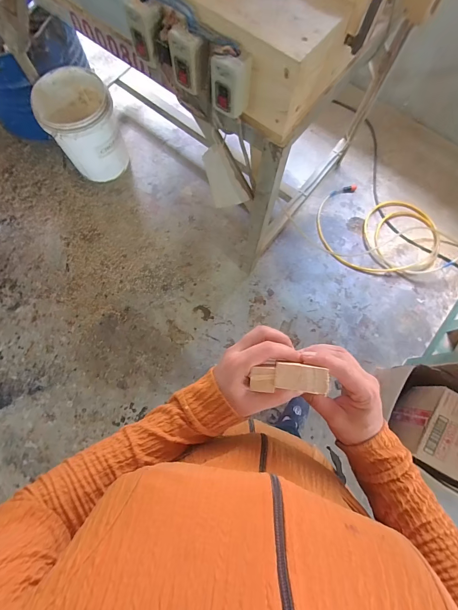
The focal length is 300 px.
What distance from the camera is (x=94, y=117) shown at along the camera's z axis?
125.3 cm

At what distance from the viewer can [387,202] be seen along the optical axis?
150.0 cm

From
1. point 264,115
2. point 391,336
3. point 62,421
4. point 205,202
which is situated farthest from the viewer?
point 205,202

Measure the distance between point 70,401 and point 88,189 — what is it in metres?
1.05

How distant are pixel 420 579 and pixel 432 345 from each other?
1.27 m

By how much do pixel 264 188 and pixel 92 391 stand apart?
106.4 centimetres

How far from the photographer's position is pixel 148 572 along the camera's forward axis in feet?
0.52

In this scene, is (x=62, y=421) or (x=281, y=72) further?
(x=62, y=421)

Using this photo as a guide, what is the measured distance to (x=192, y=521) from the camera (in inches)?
7.23

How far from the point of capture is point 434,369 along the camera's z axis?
1.08 m

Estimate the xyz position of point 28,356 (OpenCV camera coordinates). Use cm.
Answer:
(-87.1, 22.6, 129.5)

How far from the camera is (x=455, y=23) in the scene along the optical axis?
1312 millimetres

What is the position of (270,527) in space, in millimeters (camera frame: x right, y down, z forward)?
(26, 140, 188)

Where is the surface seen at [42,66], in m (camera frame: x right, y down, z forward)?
(-0.797, -1.021, 1.274)

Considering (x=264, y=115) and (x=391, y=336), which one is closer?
(x=264, y=115)

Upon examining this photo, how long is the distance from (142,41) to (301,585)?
838 mm

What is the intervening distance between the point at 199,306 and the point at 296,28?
1.03 metres

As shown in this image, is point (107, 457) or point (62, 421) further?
point (62, 421)

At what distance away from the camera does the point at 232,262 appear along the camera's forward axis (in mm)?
1484

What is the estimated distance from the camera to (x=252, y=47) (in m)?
0.52

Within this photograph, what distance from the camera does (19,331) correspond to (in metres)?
1.33

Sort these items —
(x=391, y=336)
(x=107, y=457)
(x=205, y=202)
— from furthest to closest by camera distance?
(x=205, y=202) → (x=391, y=336) → (x=107, y=457)

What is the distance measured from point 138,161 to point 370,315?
4.650 ft
